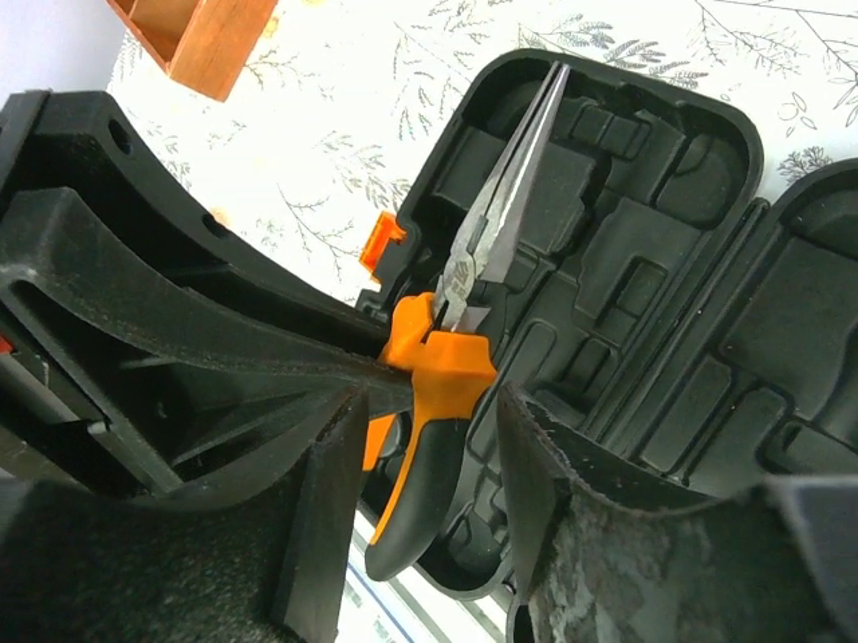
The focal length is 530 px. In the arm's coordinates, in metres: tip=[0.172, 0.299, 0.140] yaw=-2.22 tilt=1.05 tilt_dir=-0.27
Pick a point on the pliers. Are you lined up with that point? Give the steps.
Pliers: pixel (433, 342)
Spot straight below the gripper: (431, 393)
Error right in the picture ≈ 0.002 m
Error up in the picture ≈ 0.014 m
Picture right, in the arm's axes = (cos(yaw), sin(yaw)) = (cos(-2.22), sin(-2.22)) = (-0.605, -0.797)
Picture up, in the arm's axes = (-sin(yaw), cos(yaw)) = (0.797, -0.605)
Move = error right × picture right + error up × picture up = 0.002 × (-0.605, -0.797) + 0.014 × (0.797, -0.605) = (0.010, -0.010) m
New position = tip + move = (0.172, 0.299) + (0.010, -0.010) = (0.182, 0.289) m
Distance to move = √(0.010² + (-0.010)²) = 0.014 m
Lined up (within 0.02 m)? 0.014 < 0.02, so yes
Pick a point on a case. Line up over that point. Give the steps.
Case: pixel (675, 311)
Spot straight below the gripper: (431, 393)
Error right in the picture ≈ 0.049 m
Error up in the picture ≈ 0.028 m
Picture right, in the arm's axes = (cos(yaw), sin(yaw)) = (cos(-2.22), sin(-2.22)) = (-0.605, -0.797)
Picture up, in the arm's axes = (-sin(yaw), cos(yaw)) = (0.797, -0.605)
Move = error right × picture right + error up × picture up = 0.049 × (-0.605, -0.797) + 0.028 × (0.797, -0.605) = (-0.007, -0.056) m
New position = tip + move = (0.172, 0.299) + (-0.007, -0.056) = (0.165, 0.243) m
Distance to move = √((-0.007)² + (-0.056)²) = 0.056 m
Already lined up (within 0.02 m)? 0.056 ≥ 0.02, so no
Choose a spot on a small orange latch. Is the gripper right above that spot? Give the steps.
Small orange latch: pixel (370, 251)
Spot straight below the gripper: (431, 393)
Error right in the picture ≈ -0.124 m
Error up in the picture ≈ 0.078 m
Picture right, in the arm's axes = (cos(yaw), sin(yaw)) = (cos(-2.22), sin(-2.22)) = (-0.605, -0.797)
Picture up, in the arm's axes = (-sin(yaw), cos(yaw)) = (0.797, -0.605)
Move = error right × picture right + error up × picture up = -0.124 × (-0.605, -0.797) + 0.078 × (0.797, -0.605) = (0.137, 0.052) m
New position = tip + move = (0.172, 0.299) + (0.137, 0.052) = (0.309, 0.351) m
Distance to move = √(0.137² + 0.052²) = 0.147 m
Lined up (within 0.02 m)? 0.147 ≥ 0.02, so no
